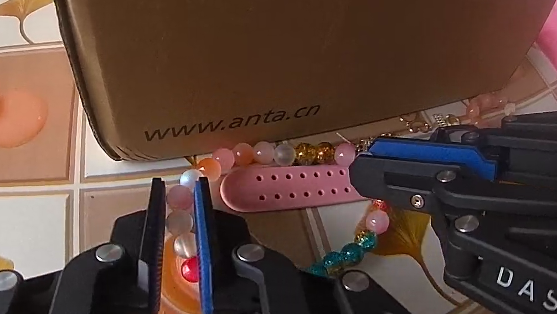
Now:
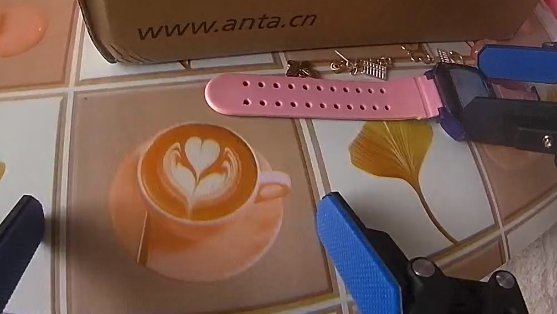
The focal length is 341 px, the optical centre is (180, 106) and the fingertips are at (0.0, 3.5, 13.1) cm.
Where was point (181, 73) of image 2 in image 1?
[188, 169]
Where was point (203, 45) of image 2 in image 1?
[209, 141]
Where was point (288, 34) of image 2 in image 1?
[292, 124]
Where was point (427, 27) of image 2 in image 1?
[425, 97]
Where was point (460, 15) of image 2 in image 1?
[457, 79]
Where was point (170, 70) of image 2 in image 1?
[176, 167]
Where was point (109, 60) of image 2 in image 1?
[114, 158]
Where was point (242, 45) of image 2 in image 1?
[247, 138]
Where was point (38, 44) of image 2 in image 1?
[39, 135]
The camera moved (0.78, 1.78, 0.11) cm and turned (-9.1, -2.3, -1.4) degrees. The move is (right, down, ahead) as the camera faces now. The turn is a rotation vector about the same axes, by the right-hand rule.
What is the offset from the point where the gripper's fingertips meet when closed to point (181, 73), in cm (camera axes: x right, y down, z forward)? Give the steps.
In image 1: (188, 169)
Lens distortion: small
With the camera's turn undone = (188, 169) rotated by (9.1, 2.3, 1.4) degrees = (201, 115)
Parallax in y = 115 - 73 = 42 px
Pixels from centre = 115 - 106 = 9 px
Depth = (focal length * move down - pixels from centre * move ahead) / parallax = (341 * 1.78 - 9 * 0.11) / 42 = (606.98 - 0.99) / 42 = 605.99 / 42 = 14.4 cm
Right of the camera = (x - centre x) * depth / focal length = (181 - 180) * 14.4 / 341 = 0.0 cm
Down from the camera = (y - centre y) * depth / focal length = (73 - 106) * 14.4 / 341 = -1.4 cm
Offset = (right, down, depth) - fingertips = (0.0, -1.4, 14.4) - (0.0, 3.5, 13.1) = (0.0, -4.9, 1.3) cm
Would the fingertips close on that exact spot? no
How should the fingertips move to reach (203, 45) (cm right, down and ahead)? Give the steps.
In image 1: (209, 141)
Lens distortion: small
With the camera's turn undone = (209, 141) rotated by (9.1, 2.3, 1.4) degrees = (223, 88)
Parallax in y = 88 - 45 = 43 px
Pixels from centre = 88 - 106 = -18 px
Depth = (focal length * move down - pixels from centre * move ahead) / parallax = (341 * 1.78 - (-18) * 0.11) / 43 = (606.98 - (-1.98)) / 43 = 608.96 / 43 = 14.2 cm
Right of the camera = (x - centre x) * depth / focal length = (203 - 180) * 14.2 / 341 = 1.0 cm
Down from the camera = (y - centre y) * depth / focal length = (45 - 106) * 14.2 / 341 = -2.5 cm
Offset = (right, down, depth) - fingertips = (1.0, -2.5, 14.2) - (0.0, 3.5, 13.1) = (1.0, -6.0, 1.1) cm
Would the fingertips close on that exact spot? no
